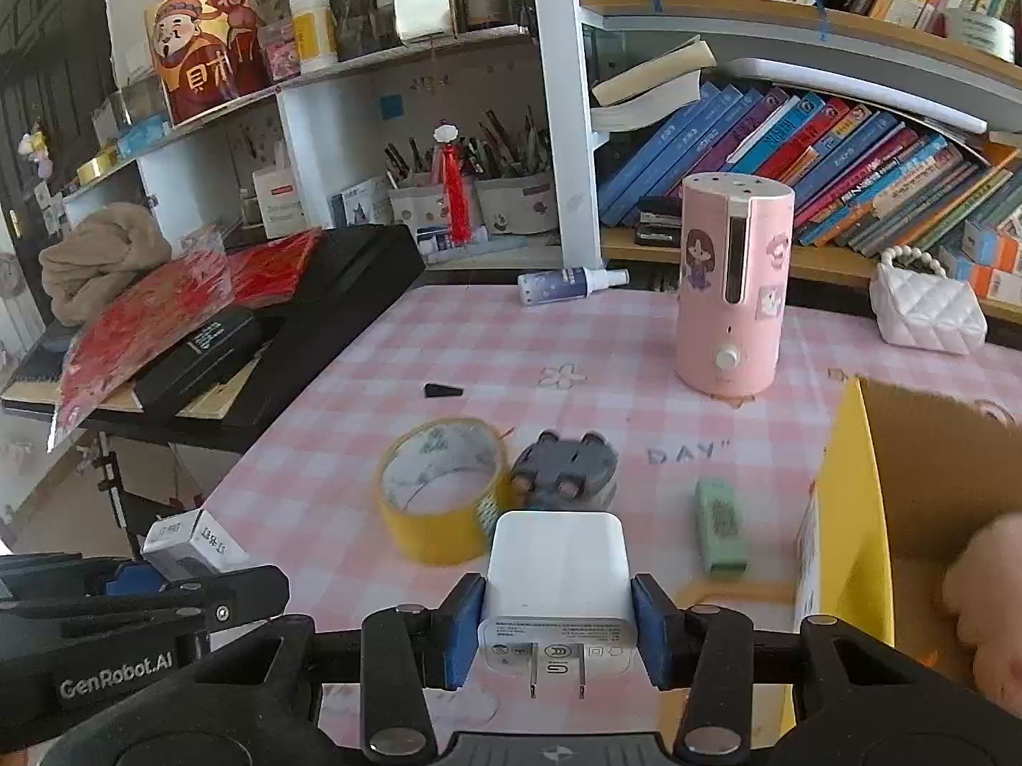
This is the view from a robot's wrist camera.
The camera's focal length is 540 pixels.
Input: Give the depth of the grey toy car relative to the camera. (in meters) Answer in JSON.
Output: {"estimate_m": 0.296}
Input: Would you mind estimating how wide the green eraser is? (in meters) Answer in JSON.
Output: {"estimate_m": 0.026}
Input: Depth reading at the white charger? (in meters) Answer in JSON.
Output: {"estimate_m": 0.133}
